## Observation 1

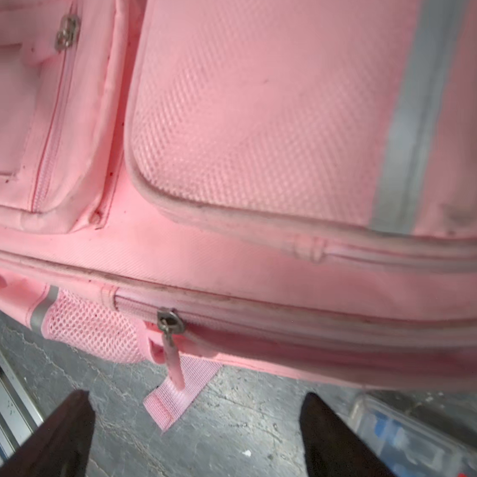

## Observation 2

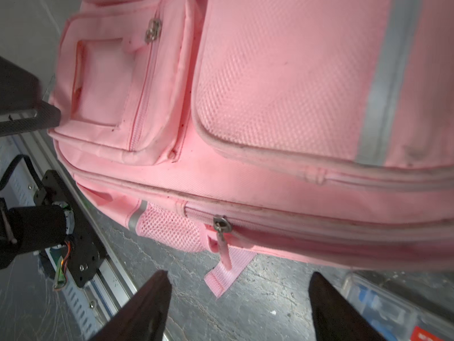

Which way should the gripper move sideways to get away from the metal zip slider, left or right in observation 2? right
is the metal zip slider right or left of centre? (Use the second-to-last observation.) left
